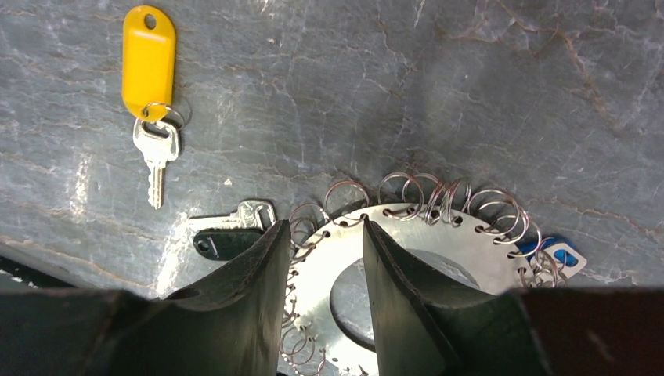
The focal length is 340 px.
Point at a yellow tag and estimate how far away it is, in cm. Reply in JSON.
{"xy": [148, 33], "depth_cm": 14.2}
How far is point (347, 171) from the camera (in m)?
0.164
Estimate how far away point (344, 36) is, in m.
0.137
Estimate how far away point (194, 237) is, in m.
0.191
